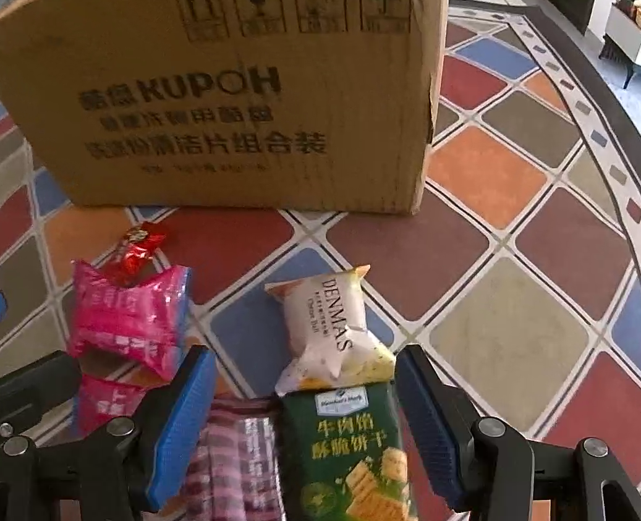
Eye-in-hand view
camera range to the point at <518, 183>: 21.3 cm
depth diff the point at <573, 22> - the point at <228, 491>: 179.6 cm
the point at <426, 300> rearward offset from the point at <534, 463>: 11.1 cm
the point at <211, 186> observed depth: 19.9 cm
straight-line distance the point at <534, 463> to the point at <573, 22>: 314.5 cm
depth at the point at <148, 148>: 17.5 cm
